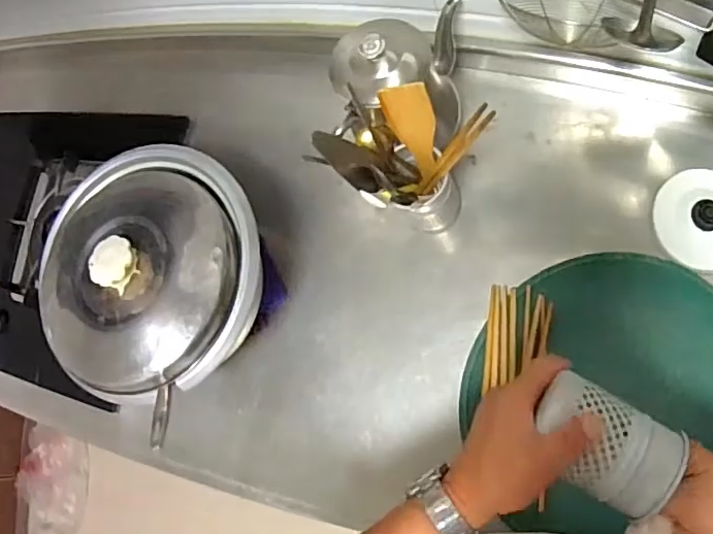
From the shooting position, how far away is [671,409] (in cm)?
62.1

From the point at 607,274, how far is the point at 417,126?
10.57 inches

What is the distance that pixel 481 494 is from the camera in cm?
39.4

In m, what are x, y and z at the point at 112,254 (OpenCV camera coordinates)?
(-0.250, -0.018, 0.613)

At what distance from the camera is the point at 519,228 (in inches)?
44.87

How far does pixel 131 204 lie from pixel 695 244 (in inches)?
24.82

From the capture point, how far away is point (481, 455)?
16.15 inches

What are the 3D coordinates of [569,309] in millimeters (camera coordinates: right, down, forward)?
(236, 45, 678)

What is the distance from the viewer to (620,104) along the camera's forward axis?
0.951 metres

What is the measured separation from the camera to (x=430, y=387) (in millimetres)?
711

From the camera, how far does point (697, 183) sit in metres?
0.648

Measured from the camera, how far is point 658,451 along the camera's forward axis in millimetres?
375

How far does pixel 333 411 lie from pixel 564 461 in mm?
393

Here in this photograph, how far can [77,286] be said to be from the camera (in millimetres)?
643

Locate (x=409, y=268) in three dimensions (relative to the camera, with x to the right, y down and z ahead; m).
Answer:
(0.064, 0.002, 0.772)
